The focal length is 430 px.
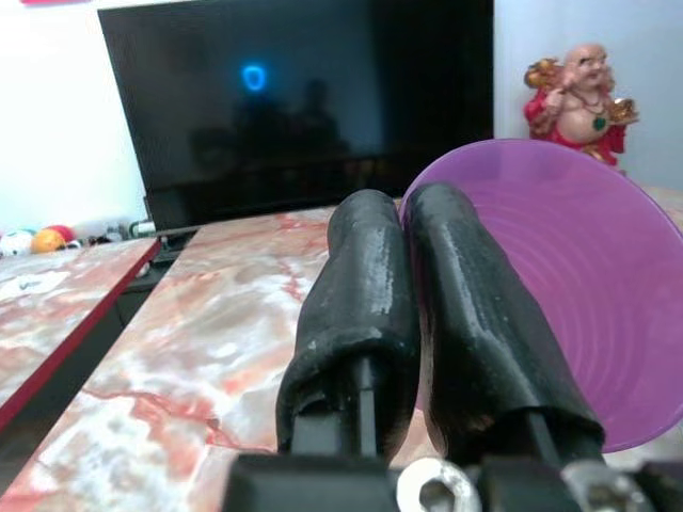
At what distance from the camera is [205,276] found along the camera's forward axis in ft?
2.164

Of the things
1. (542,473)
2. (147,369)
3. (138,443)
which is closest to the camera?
(542,473)

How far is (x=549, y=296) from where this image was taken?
0.126 m

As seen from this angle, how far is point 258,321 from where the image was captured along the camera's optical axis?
0.495 metres

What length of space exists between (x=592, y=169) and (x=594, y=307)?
0.122 ft

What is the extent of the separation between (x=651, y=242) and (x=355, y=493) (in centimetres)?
9.7

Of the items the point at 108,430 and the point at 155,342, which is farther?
the point at 155,342

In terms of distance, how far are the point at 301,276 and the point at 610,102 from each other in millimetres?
1009

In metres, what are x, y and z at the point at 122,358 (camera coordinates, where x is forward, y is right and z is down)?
(0.449, -0.225, 0.119)

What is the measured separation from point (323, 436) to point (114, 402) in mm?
385

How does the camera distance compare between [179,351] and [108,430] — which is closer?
[108,430]

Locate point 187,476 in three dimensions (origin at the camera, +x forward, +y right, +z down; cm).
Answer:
(28.9, -10.2, 15.6)

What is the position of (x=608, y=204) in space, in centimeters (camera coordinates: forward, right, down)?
(11.2, 7.1, -1.1)

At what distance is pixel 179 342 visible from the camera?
1.543ft

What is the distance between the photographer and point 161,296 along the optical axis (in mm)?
602

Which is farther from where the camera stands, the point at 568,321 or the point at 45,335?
the point at 45,335

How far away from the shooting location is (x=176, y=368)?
1.377ft

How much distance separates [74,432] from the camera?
13.61 inches

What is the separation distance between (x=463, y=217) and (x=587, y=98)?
4.122ft

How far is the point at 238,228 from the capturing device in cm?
93.2

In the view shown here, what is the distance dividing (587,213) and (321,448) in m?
0.095

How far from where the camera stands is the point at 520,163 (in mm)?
118

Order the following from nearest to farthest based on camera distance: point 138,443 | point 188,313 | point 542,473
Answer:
point 542,473
point 138,443
point 188,313
